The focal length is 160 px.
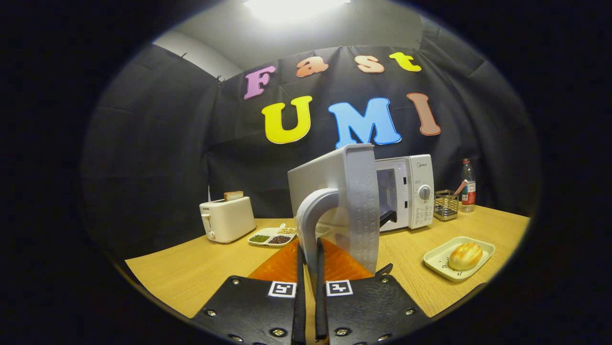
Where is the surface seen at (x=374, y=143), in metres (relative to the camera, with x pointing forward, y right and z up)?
(0.695, 0.312, 0.191)

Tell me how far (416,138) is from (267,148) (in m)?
0.793

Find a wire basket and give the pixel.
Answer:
(446, 205)

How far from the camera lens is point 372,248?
4.64 inches

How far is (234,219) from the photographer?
0.491 m

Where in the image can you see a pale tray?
(438, 259)

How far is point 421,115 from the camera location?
61.3 cm

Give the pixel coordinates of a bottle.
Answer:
(468, 185)

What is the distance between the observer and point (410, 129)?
2.093 feet

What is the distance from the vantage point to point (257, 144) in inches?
32.99

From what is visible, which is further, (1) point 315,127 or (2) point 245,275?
(1) point 315,127

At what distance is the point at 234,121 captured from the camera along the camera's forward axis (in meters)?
0.886

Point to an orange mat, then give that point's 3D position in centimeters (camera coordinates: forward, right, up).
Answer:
(282, 266), at (9.1, -1.9, -6.9)

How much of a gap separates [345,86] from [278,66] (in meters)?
0.571

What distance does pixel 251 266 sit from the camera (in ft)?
1.016

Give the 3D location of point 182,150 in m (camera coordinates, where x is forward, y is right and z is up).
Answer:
(0.690, -0.757, 0.189)

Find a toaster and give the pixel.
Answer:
(227, 218)

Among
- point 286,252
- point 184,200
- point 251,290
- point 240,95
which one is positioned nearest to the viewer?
point 251,290

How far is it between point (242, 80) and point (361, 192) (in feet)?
4.356

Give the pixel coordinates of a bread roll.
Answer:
[464,255]

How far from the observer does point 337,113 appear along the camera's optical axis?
0.745 metres

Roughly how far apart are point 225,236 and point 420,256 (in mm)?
568

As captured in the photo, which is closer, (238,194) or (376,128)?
(238,194)
